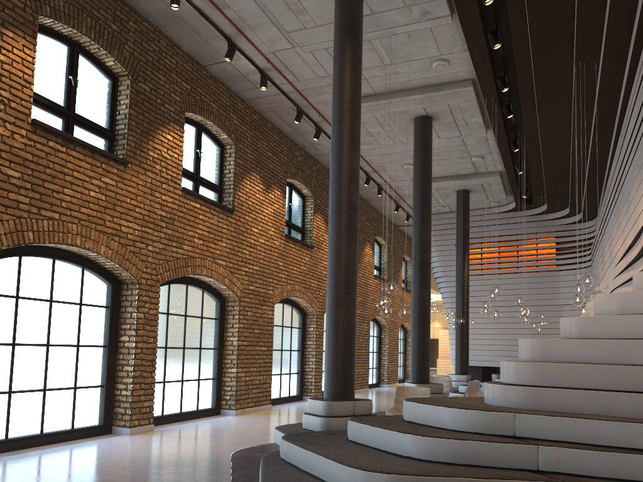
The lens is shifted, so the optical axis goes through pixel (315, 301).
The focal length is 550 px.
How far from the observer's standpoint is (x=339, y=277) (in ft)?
21.9

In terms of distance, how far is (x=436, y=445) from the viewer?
3.78 metres

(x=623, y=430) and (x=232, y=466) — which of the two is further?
(x=232, y=466)

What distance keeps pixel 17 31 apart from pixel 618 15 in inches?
277

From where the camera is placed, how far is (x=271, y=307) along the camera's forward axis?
11.9 meters

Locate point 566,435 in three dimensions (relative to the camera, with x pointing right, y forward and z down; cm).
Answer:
(166, 365, 89)

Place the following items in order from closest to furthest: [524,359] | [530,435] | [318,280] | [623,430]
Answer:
1. [623,430]
2. [530,435]
3. [524,359]
4. [318,280]

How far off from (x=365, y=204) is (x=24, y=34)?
12568mm

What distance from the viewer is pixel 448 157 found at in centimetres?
1376

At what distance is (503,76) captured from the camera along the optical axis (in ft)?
30.5

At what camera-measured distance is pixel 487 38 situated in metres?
8.41

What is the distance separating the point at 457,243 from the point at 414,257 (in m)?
5.53

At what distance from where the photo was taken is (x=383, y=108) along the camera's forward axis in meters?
10.8

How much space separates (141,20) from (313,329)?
26.6ft

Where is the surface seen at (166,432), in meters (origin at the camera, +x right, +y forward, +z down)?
(-2.22, 8.30, 1.97)

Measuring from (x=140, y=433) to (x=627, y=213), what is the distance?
303 inches

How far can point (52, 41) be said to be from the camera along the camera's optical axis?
7.07 m

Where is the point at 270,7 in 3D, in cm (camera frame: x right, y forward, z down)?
(-62, 767, -407)

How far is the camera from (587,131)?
10.5 metres

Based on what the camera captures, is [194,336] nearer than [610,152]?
Yes

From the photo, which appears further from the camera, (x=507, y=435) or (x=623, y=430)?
(x=507, y=435)

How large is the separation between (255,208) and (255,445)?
18.0 ft

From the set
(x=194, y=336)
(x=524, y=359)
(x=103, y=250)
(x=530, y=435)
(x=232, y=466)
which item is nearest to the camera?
(x=530, y=435)
